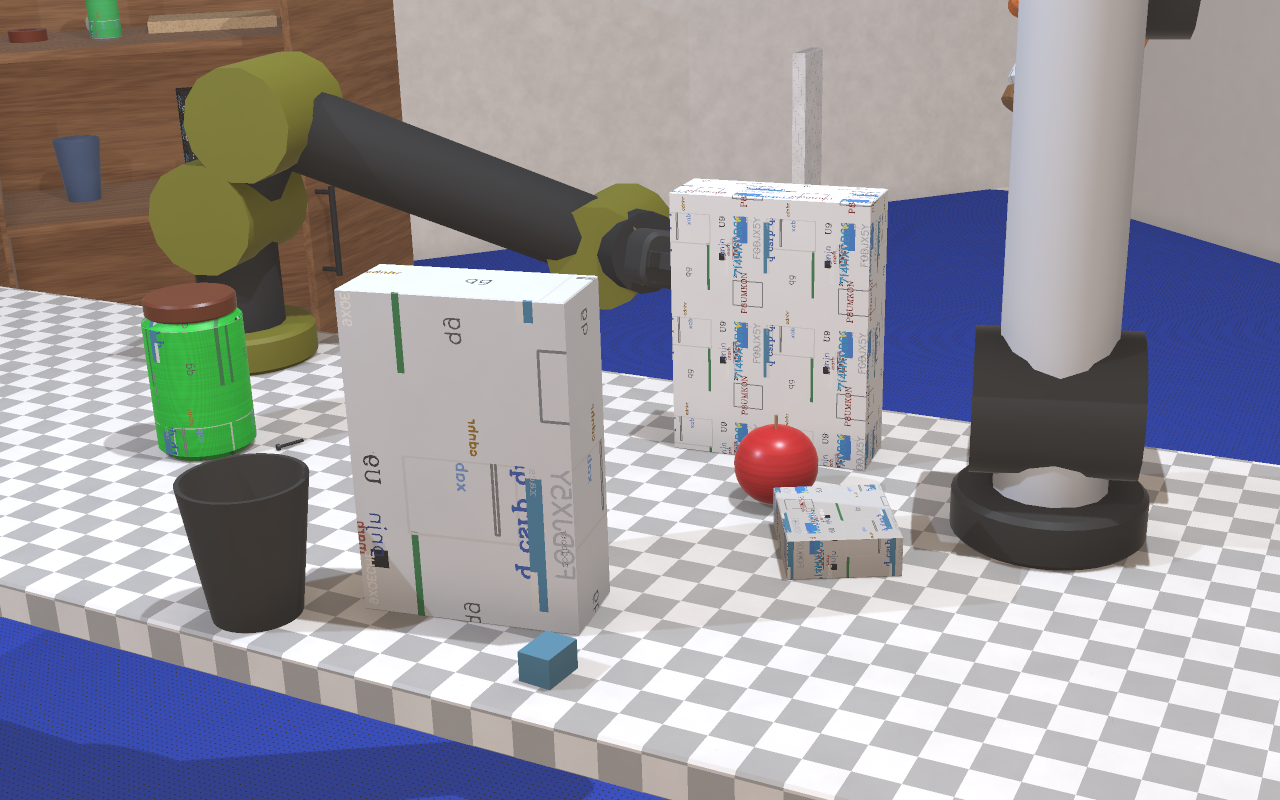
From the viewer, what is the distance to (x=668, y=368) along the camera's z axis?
3.688m

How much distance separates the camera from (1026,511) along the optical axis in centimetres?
102.7

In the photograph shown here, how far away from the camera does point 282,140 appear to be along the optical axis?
1.361 metres

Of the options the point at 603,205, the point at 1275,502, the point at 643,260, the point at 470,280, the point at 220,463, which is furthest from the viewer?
the point at 603,205

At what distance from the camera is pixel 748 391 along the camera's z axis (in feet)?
3.958

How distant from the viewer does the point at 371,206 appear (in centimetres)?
272.9

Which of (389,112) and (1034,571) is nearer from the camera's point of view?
(1034,571)

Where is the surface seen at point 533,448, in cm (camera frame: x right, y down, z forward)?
(-6.4, 2.9, 91.8)

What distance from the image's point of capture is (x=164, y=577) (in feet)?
3.438

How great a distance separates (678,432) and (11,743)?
1.406 m

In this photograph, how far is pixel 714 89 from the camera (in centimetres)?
495.7

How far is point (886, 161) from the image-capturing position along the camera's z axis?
5.288 metres

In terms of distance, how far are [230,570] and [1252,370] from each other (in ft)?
10.202

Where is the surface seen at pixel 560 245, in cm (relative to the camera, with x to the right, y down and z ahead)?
(-7.8, -15.2, 150.0)

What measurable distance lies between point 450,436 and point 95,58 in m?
2.251

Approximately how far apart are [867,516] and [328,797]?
4.054 feet

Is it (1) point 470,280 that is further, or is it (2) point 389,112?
(2) point 389,112
